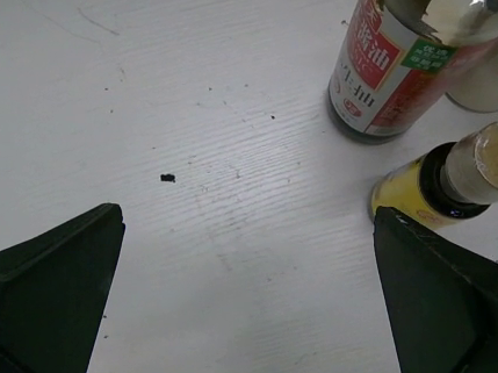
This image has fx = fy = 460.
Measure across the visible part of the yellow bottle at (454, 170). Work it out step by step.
Physical span ≈ 3.6 cm
Opposite edges: (443, 144), (474, 216)
Apparent span = √((474 − 443)² + (216 − 144)²) = 78 px
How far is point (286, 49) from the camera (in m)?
0.34
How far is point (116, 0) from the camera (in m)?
0.35
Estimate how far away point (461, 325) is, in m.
0.08
